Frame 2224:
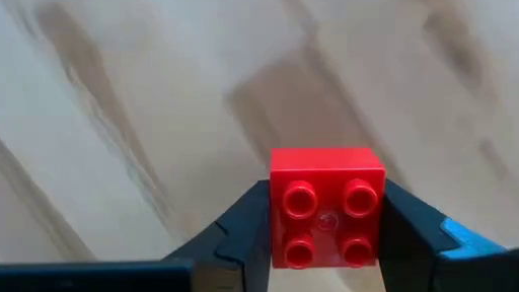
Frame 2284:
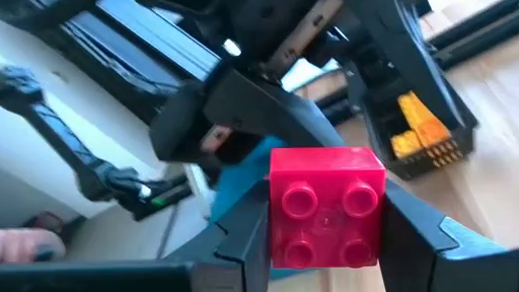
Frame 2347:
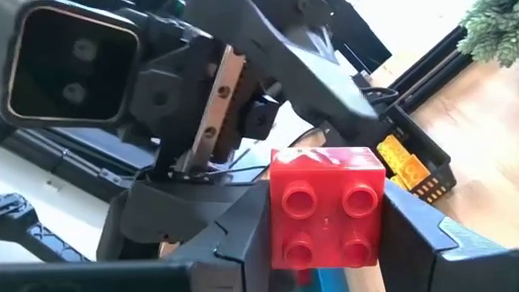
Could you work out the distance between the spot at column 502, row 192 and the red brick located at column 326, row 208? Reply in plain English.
Measured point to point, the spot at column 502, row 192 and the red brick located at column 326, row 208 are 33.7 centimeters apart.
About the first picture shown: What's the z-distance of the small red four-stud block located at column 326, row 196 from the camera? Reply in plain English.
The picture puts the small red four-stud block located at column 326, row 196 at a depth of 9.0 centimeters.
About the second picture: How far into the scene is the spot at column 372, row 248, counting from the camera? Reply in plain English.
The scene depth at the spot at column 372, row 248 is 9.1 centimeters.
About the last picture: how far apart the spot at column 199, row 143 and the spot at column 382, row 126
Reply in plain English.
The spot at column 199, row 143 and the spot at column 382, row 126 are 39.3 centimeters apart.
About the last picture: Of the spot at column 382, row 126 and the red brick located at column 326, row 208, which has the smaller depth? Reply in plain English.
The nearer to the camera, of the spot at column 382, row 126 and the red brick located at column 326, row 208, is the red brick located at column 326, row 208.
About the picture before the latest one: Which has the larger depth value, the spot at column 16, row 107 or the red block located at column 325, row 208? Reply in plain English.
When the spot at column 16, row 107 and the red block located at column 325, row 208 are compared by camera distance, the farther is the spot at column 16, row 107.
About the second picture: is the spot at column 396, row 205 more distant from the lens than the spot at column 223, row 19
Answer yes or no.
no
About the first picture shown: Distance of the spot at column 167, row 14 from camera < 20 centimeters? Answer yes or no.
yes
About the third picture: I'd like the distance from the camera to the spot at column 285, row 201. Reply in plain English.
Measured from the camera, the spot at column 285, row 201 is 8.9 centimeters away.
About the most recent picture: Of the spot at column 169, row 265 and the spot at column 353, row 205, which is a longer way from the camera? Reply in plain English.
In terms of distance to the camera, between the spot at column 169, row 265 and the spot at column 353, row 205 the larger belongs to the spot at column 353, row 205.
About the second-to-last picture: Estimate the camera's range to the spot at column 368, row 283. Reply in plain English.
The z-distance from the camera to the spot at column 368, row 283 is 34.7 centimeters.
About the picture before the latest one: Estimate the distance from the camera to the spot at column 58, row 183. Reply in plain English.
The camera sees the spot at column 58, row 183 at a depth of 280.7 centimeters.
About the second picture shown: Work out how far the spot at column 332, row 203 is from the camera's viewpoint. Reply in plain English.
The range from the camera to the spot at column 332, row 203 is 9.0 centimeters.
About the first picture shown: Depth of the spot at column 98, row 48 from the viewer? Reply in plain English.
The spot at column 98, row 48 sits 12.8 centimeters from the camera.
